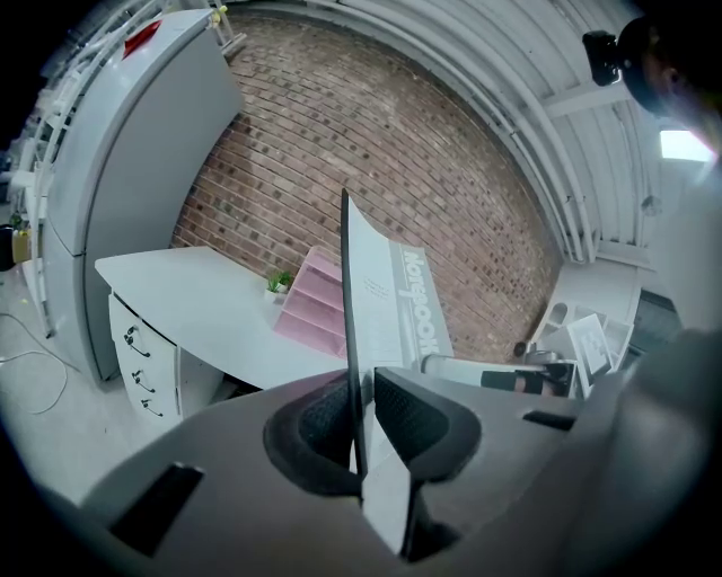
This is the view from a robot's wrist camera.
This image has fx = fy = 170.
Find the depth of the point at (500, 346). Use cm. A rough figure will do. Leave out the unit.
143
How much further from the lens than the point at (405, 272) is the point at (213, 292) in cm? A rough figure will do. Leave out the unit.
27
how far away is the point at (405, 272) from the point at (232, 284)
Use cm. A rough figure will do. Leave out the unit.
68
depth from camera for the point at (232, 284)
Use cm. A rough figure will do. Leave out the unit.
57
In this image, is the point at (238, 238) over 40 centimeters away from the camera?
Yes
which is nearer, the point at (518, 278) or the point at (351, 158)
point at (351, 158)
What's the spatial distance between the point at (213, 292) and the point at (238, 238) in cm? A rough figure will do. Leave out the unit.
39
